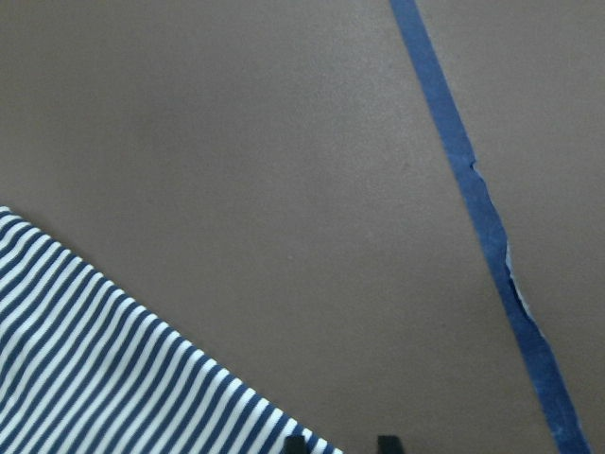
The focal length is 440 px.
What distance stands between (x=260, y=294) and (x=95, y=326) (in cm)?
7.1

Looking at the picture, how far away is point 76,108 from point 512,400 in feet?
0.74

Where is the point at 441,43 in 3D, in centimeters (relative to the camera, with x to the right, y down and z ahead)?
(5.8, -7.7, 18.5)

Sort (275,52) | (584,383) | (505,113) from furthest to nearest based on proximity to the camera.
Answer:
1. (275,52)
2. (505,113)
3. (584,383)

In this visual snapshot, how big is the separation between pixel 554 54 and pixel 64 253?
22.1 cm

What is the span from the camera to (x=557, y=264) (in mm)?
158

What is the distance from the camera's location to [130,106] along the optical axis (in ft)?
0.68

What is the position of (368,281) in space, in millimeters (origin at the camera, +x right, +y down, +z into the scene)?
(25, 22, 169)

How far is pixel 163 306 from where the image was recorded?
18.1cm

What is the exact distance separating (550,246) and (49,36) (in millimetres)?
253

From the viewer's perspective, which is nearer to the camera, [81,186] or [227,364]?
[227,364]

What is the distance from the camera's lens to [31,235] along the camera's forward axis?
0.625ft

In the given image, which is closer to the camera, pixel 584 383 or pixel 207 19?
pixel 584 383

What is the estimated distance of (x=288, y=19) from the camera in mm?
201

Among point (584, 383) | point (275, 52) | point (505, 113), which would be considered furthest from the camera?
point (275, 52)

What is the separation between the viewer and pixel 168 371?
171mm

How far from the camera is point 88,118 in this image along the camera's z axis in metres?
0.21

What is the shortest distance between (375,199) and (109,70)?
0.14m

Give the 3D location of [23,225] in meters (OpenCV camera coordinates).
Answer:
(-0.123, 0.000, 0.192)

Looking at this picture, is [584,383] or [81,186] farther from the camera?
[81,186]

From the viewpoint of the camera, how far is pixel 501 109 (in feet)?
0.57

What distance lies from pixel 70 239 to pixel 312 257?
110 mm

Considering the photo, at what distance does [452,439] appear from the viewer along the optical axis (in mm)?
152
